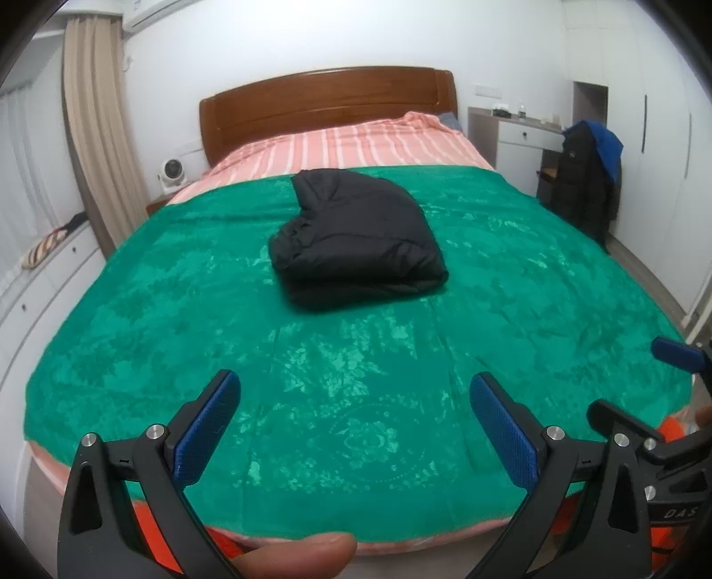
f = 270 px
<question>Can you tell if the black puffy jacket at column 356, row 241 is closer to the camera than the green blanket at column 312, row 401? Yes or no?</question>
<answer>No.</answer>
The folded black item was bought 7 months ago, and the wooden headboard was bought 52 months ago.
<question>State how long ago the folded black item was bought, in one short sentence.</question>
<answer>The folded black item was bought 7 months ago.</answer>
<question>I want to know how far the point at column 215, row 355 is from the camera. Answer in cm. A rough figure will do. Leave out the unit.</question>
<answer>35</answer>
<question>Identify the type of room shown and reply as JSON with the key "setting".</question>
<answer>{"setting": "bedroom"}</answer>
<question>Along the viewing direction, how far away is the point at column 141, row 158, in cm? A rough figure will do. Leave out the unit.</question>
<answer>156</answer>
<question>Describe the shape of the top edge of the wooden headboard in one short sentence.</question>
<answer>The top edge of the headboard is gently curved.</answer>
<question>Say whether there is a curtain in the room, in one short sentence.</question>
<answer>Yes, there is a curtain in the room.</answer>
